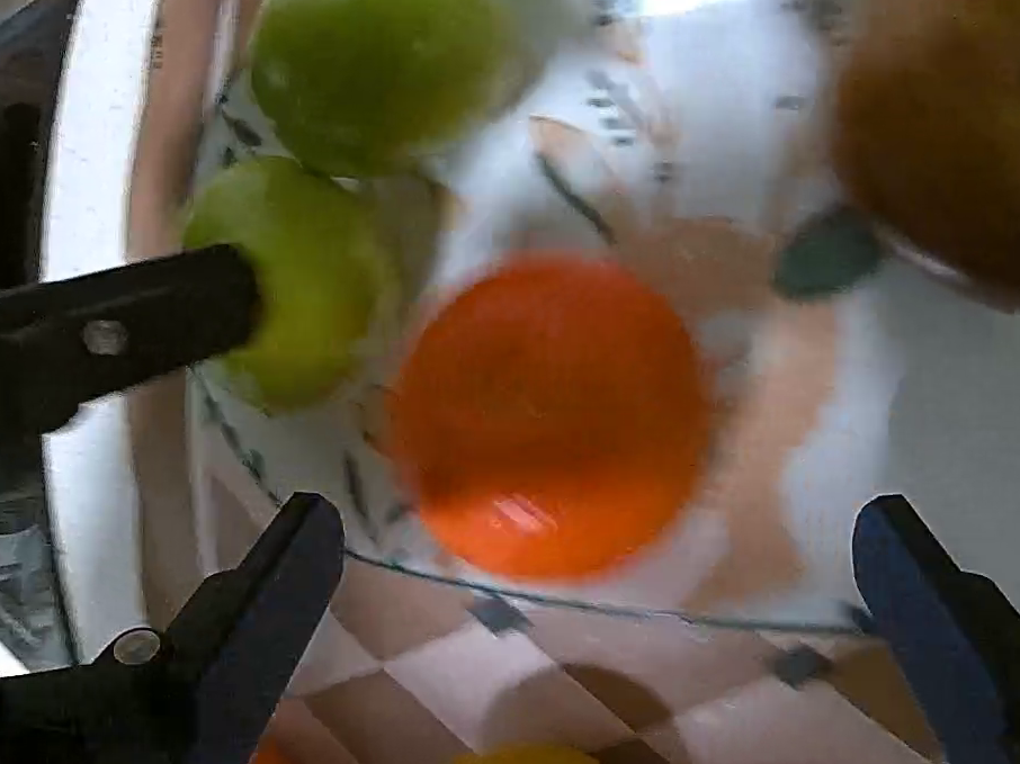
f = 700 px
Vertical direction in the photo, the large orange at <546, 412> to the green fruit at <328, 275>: up.
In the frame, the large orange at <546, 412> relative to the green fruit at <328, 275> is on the right.
